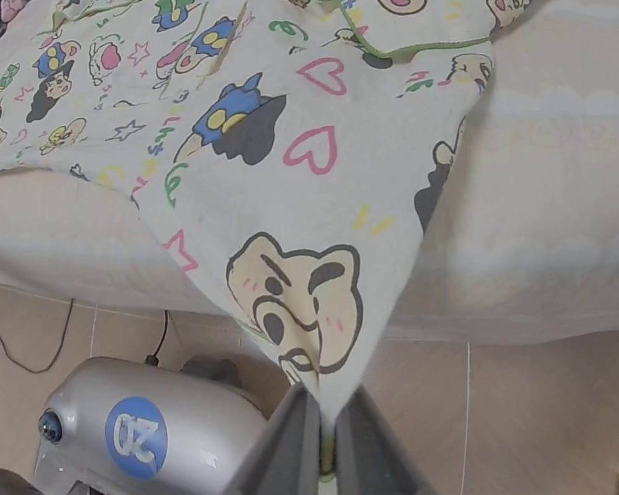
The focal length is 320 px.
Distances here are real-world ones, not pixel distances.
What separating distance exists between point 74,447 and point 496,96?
1.874 ft

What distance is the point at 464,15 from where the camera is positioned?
4.94 inches

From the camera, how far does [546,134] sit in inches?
5.02

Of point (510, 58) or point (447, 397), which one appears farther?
point (447, 397)

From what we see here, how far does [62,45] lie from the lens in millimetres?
250

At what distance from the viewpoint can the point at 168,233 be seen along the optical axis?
128 mm

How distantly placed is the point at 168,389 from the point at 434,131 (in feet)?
1.277

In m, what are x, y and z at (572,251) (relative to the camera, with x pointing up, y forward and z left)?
(-0.005, 0.123, -0.120)

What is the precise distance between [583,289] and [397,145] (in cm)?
12.7

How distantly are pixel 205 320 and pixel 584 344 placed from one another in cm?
69.5

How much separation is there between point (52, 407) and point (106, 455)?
11.7 cm

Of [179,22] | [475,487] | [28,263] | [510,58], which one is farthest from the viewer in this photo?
[475,487]

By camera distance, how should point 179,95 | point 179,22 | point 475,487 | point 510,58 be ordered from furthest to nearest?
point 475,487
point 179,22
point 179,95
point 510,58

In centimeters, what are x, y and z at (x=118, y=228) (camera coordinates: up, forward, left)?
(1.0, 18.5, 11.9)

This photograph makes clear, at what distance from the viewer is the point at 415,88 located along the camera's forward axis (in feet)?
0.395

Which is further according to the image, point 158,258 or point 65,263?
point 65,263

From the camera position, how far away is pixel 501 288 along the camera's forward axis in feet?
0.449

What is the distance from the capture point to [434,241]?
0.452 ft

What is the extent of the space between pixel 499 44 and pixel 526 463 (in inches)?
23.52

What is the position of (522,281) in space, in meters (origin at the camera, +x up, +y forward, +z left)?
(-0.017, 0.133, -0.098)

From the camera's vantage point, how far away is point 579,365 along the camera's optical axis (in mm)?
428

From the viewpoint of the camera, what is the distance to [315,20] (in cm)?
15.9

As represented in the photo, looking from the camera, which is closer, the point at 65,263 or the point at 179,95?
the point at 179,95
